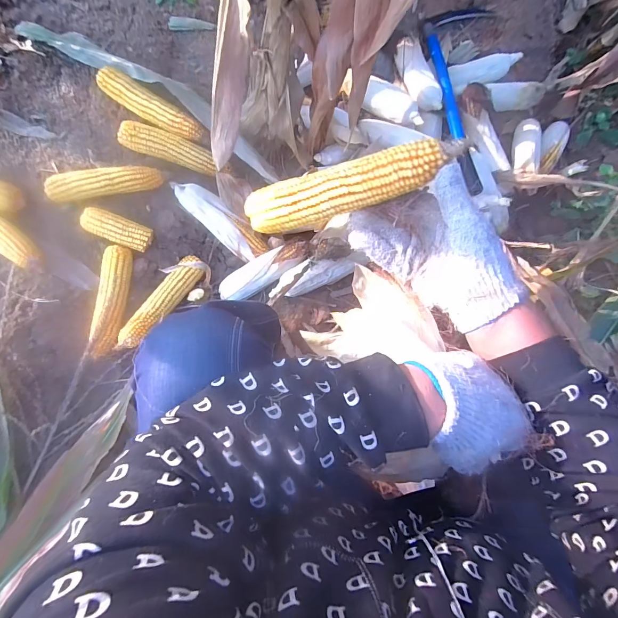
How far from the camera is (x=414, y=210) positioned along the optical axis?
37.7cm

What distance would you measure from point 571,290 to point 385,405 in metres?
0.78

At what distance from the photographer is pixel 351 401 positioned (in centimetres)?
25.2

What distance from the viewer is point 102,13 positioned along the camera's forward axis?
757 millimetres

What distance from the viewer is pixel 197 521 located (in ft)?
0.63

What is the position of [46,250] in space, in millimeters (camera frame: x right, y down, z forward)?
(-515, -115, 675)

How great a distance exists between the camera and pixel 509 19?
876 millimetres

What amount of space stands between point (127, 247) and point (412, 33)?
894 mm

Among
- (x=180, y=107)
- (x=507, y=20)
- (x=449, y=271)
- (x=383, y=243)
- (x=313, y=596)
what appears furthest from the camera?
(x=507, y=20)

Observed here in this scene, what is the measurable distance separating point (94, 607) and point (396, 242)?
356 millimetres

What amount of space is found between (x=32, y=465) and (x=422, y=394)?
2.585 feet

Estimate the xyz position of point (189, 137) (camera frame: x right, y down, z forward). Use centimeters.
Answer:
(-25.1, -36.2, 72.6)

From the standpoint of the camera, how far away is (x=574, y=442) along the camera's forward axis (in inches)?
11.36

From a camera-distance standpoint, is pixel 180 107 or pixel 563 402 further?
pixel 180 107

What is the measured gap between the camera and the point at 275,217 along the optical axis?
1.285ft

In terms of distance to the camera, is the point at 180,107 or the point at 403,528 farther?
the point at 180,107

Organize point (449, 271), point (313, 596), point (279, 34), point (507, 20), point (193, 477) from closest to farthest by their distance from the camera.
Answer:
point (313, 596)
point (193, 477)
point (449, 271)
point (279, 34)
point (507, 20)

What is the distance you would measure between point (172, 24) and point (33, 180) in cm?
45.8

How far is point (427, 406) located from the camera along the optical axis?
0.851 feet

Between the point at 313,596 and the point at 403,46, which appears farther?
the point at 403,46

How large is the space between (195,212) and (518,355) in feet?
2.11

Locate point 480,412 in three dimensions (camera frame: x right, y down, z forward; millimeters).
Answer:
(134, 81, 270)

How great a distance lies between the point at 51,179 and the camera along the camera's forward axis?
0.67 meters
